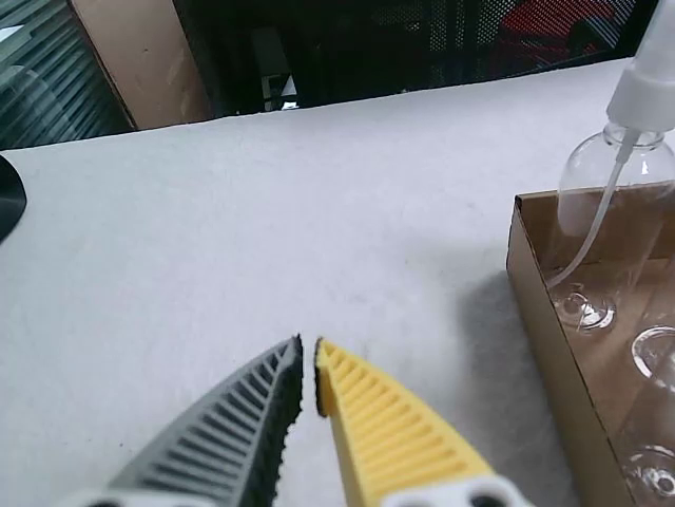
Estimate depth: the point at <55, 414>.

It's roughly 252 mm from the lens.

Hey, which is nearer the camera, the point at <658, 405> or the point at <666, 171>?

Should be the point at <666, 171>.

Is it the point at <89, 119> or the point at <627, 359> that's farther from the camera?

Probably the point at <89, 119>.

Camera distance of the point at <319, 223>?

Maybe 332 mm.

